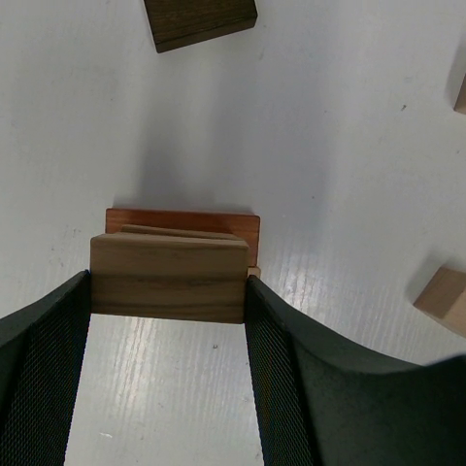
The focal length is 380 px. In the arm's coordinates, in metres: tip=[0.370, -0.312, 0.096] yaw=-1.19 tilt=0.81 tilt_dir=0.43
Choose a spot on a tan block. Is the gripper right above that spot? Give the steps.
Tan block: pixel (168, 277)
Spot straight below the gripper: (167, 280)
Offset right in the picture ≈ 0.001 m
Offset up in the picture ≈ 0.003 m
Picture right, in the arm's axes = (cos(yaw), sin(yaw)) = (cos(-1.19), sin(-1.19)) = (0.372, -0.928)
Picture up, in the arm's axes = (-sin(yaw), cos(yaw)) = (0.928, 0.372)
Move = offset right * picture right + offset up * picture up = 0.001 * (0.372, -0.928) + 0.003 * (0.928, 0.372) = (0.003, 0.000) m
New position = tip + move = (0.370, -0.312) + (0.003, 0.000) = (0.373, -0.312) m
Length of the move = sqrt(0.003^2 + 0.000^2) = 0.003 m
Lined up (within 0.02 m)? 0.003 < 0.02, so yes
